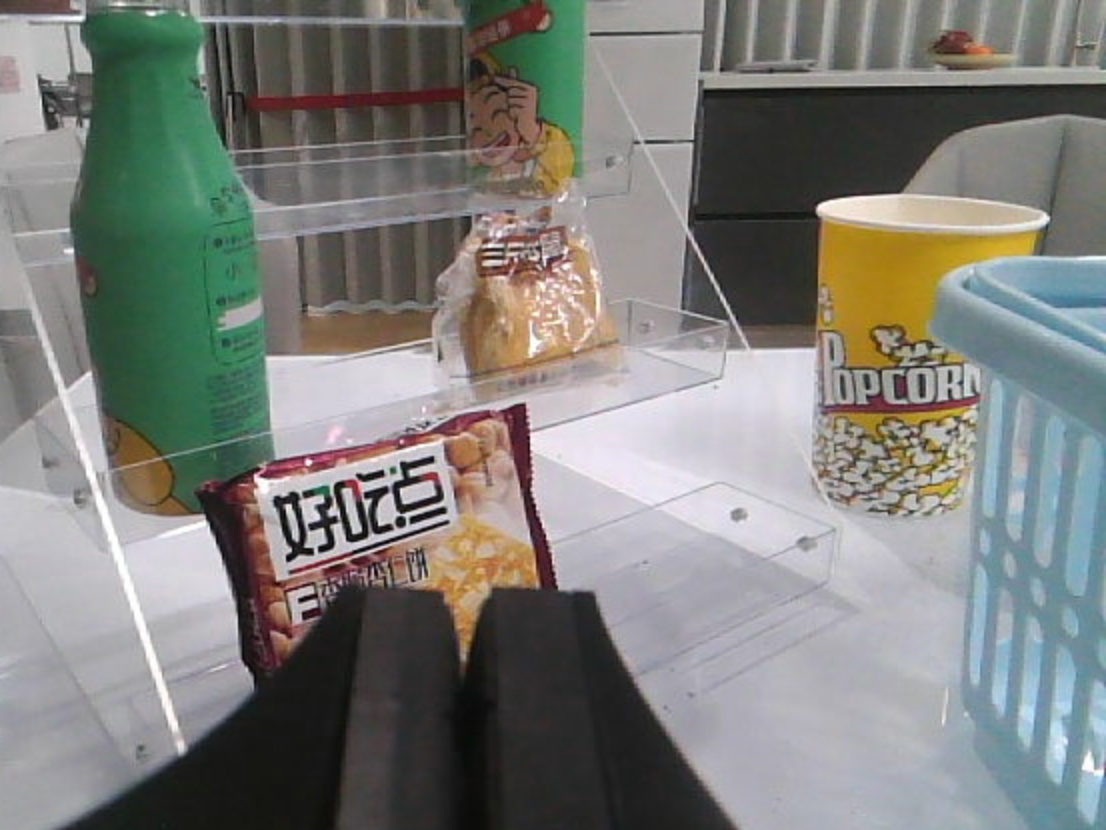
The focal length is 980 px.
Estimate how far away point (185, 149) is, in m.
0.35
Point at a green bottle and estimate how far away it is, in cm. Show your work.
Position in the image: (161, 215)
Edges: (76, 264), (254, 243)
Size in pixels = √((254 − 76)² + (264 − 243)²) = 179 px
Actual size ≈ 6.4 cm
Distance = focal length × actual size ÷ size in pixels = 980 × 6.4 ÷ 179 = 35.0 cm
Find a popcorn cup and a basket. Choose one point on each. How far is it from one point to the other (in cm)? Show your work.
Popcorn cup: pixel (895, 425), depth ≈ 56.9 cm
Basket: pixel (1023, 319), depth ≈ 30.4 cm
Difference across the image ≈ 8.1 cm
Depth difference = 56.9 − 30.4 = 26.5 cm
Distance = √(difference across the image² + depth difference²) = √(8.1² + 26.5²) = 27.7 cm
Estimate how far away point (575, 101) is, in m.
0.53
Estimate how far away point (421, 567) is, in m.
0.38
